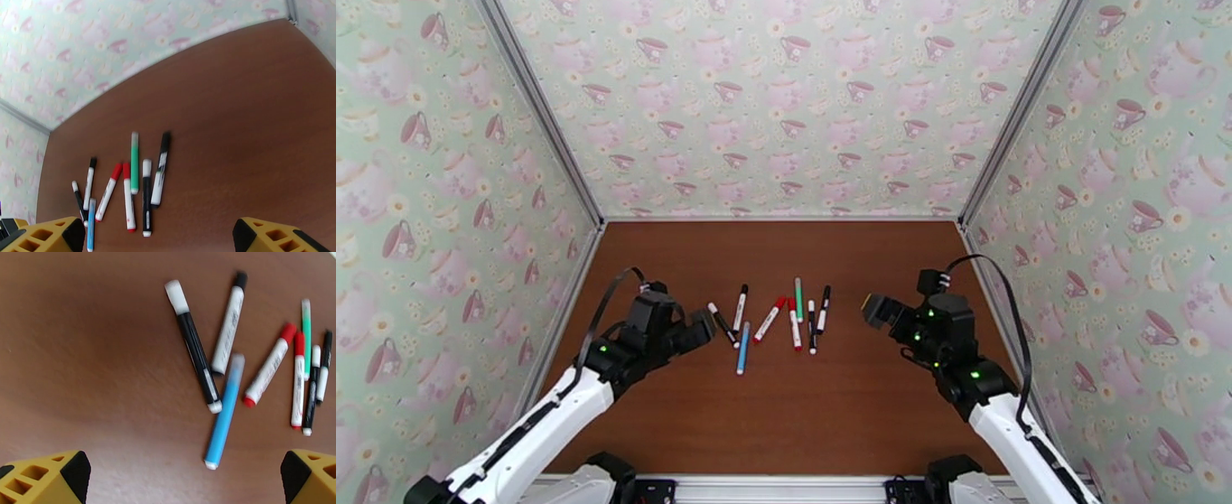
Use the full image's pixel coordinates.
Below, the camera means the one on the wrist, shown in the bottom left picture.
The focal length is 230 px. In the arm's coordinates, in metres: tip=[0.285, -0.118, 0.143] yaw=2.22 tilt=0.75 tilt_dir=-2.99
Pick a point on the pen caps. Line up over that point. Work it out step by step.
Pen caps: at (241, 279)
Spot straight below the gripper: (131, 422)
Error right in the image: about 0.130 m
Error up in the image: about 0.173 m
Image right, in the arm's axes = (cos(yaw), sin(yaw)) = (cos(2.22), sin(2.22)) = (-0.605, 0.797)
Image up, in the arm's axes = (-sin(yaw), cos(yaw)) = (-0.797, -0.605)
Move = error right * image right + error up * image up = 0.130 * (-0.605, 0.797) + 0.173 * (-0.797, -0.605) = (-0.217, -0.001) m
Target = tip + move = (0.285, -0.118) + (-0.217, -0.001) = (0.068, -0.119) m
Distance to move = sqrt((-0.217)^2 + (-0.001)^2) = 0.217 m
Lined up to begin with (within 0.02 m)? 0.217 >= 0.02, so no
